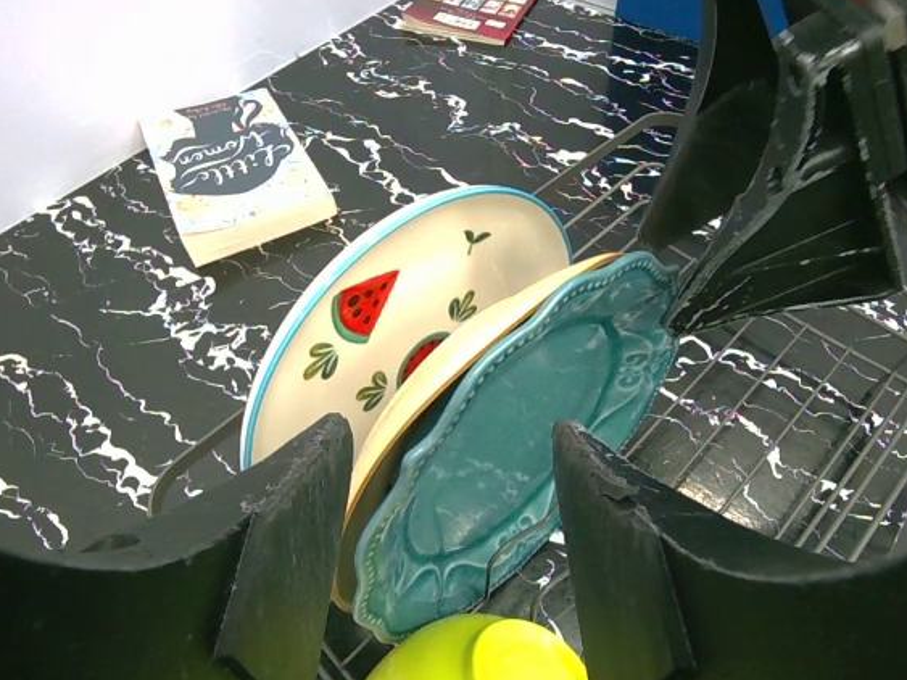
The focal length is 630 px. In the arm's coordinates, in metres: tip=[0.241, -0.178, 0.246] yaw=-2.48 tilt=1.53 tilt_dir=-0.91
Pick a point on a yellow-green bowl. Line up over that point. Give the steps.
Yellow-green bowl: pixel (476, 674)
Going straight down, the gripper lands at: (475, 612)
Error right in the image ≈ 0.001 m
Error up in the image ≈ -0.028 m
Image right, in the arm's axes = (cos(yaw), sin(yaw)) = (cos(-2.48), sin(-2.48)) = (-0.789, -0.614)
Image up, in the arm's axes = (-sin(yaw), cos(yaw)) = (0.614, -0.789)
Move = error right × image right + error up × image up = 0.001 × (-0.789, -0.614) + (-0.028) × (0.614, -0.789) = (-0.018, 0.021) m
Target = tip + move = (0.241, -0.178) + (-0.018, 0.021) = (0.223, -0.157) m
Distance to move = √((-0.018)² + 0.021²) = 0.028 m
Lined up to begin with (within 0.02 m)? 0.028 ≥ 0.02, so no
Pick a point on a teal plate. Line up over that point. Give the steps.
Teal plate: pixel (590, 363)
Going straight down, the gripper lands at: (475, 612)
Error right in the image ≈ 0.053 m
Error up in the image ≈ 0.091 m
Image right, in the arm's axes = (cos(yaw), sin(yaw)) = (cos(-2.48), sin(-2.48)) = (-0.789, -0.614)
Image up, in the arm's axes = (-sin(yaw), cos(yaw)) = (0.614, -0.789)
Move = error right × image right + error up × image up = 0.053 × (-0.789, -0.614) + 0.091 × (0.614, -0.789) = (0.014, -0.104) m
Target = tip + move = (0.241, -0.178) + (0.014, -0.104) = (0.255, -0.282) m
Distance to move = √(0.014² + (-0.104)²) = 0.105 m
Lined up to begin with (within 0.02 m)? 0.105 ≥ 0.02, so no
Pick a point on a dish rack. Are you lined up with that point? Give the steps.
Dish rack: pixel (798, 424)
Going straight down, the gripper lands at: (475, 612)
Error right in the image ≈ 0.209 m
Error up in the image ≈ 0.140 m
Image right, in the arm's axes = (cos(yaw), sin(yaw)) = (cos(-2.48), sin(-2.48)) = (-0.789, -0.614)
Image up, in the arm's axes = (-sin(yaw), cos(yaw)) = (0.614, -0.789)
Move = error right × image right + error up × image up = 0.209 × (-0.789, -0.614) + 0.140 × (0.614, -0.789) = (-0.079, -0.239) m
Target = tip + move = (0.241, -0.178) + (-0.079, -0.239) = (0.162, -0.417) m
Distance to move = √((-0.079)² + (-0.239)²) = 0.252 m
Lined up (within 0.02 m)? 0.252 ≥ 0.02, so no
